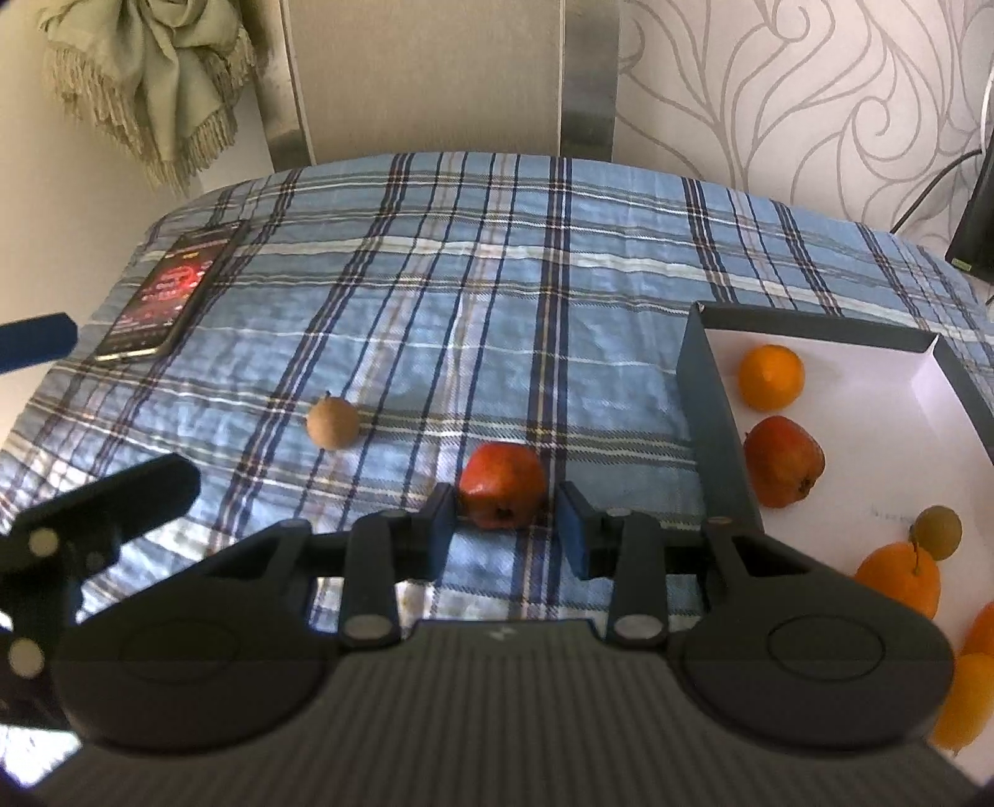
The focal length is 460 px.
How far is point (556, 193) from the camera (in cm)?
33.0
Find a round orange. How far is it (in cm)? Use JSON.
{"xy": [771, 375], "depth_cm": 18.4}
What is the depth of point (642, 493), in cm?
17.5
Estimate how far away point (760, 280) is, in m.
0.280
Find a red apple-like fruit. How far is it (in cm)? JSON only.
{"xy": [503, 485], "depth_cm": 15.3}
